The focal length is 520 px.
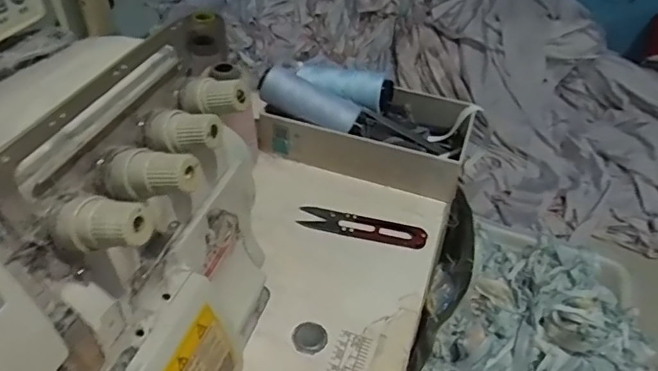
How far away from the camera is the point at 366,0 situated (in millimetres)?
2060

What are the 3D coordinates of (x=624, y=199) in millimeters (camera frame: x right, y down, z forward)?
(1029, 48, 1802)

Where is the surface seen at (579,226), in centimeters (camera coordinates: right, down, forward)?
(83.1, 13.5, 172.0)

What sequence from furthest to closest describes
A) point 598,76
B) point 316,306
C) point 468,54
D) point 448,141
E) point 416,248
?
point 598,76, point 468,54, point 448,141, point 416,248, point 316,306

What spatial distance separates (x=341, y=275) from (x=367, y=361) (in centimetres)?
8.4

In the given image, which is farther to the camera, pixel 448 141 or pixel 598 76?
pixel 598 76

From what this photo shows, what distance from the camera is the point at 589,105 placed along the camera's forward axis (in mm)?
2195

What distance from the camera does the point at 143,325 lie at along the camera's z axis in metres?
0.273

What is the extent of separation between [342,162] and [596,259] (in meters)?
0.816

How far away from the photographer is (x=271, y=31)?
2.131 metres

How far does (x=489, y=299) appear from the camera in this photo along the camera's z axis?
854 millimetres

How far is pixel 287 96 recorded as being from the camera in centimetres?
50.9

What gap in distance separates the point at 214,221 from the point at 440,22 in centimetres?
194.0

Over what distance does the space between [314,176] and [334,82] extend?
0.109m

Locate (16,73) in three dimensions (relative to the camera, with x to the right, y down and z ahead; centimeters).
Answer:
(-16.5, -5.9, 27.4)

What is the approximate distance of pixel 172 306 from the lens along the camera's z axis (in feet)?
0.927

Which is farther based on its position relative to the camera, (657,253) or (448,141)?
(657,253)

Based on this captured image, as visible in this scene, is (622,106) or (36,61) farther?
(622,106)

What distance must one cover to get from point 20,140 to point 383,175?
0.372 m

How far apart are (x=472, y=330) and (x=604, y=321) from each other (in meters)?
0.203

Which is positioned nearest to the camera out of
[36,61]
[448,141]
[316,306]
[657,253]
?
[36,61]

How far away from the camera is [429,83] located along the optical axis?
2070 millimetres

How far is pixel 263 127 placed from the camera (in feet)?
1.764
